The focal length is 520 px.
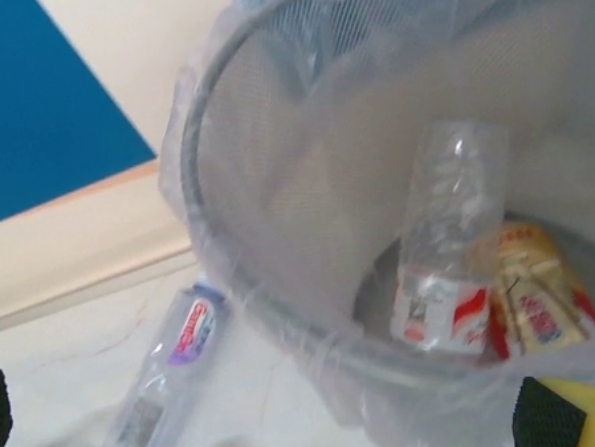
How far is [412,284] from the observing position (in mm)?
366

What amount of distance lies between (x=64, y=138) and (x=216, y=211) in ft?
0.93

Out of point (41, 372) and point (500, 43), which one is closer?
point (500, 43)

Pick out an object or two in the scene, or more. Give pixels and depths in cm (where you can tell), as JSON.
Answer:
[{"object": "orange-labelled bottle", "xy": [536, 292], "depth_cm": 37.8}, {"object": "bin", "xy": [270, 66], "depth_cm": 29.2}, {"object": "clear purple-labelled bottle", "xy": [164, 385]}]

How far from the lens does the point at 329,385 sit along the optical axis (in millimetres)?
165

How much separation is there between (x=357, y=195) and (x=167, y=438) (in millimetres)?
266

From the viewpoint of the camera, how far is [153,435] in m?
0.44

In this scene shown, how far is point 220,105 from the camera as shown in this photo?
0.854ft

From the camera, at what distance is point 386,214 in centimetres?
43.6

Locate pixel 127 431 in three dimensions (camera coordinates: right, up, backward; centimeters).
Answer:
(-14.2, -17.4, -42.6)

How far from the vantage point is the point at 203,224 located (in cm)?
20.4

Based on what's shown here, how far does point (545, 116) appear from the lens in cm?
36.2

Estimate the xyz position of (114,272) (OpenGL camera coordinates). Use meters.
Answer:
(-0.208, -0.056, -0.579)

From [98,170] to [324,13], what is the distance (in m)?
0.27

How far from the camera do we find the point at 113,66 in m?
0.39

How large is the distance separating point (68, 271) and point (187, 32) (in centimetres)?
32.7

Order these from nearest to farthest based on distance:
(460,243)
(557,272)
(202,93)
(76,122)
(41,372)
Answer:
(202,93)
(460,243)
(557,272)
(76,122)
(41,372)

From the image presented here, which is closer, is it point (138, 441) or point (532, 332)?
point (532, 332)
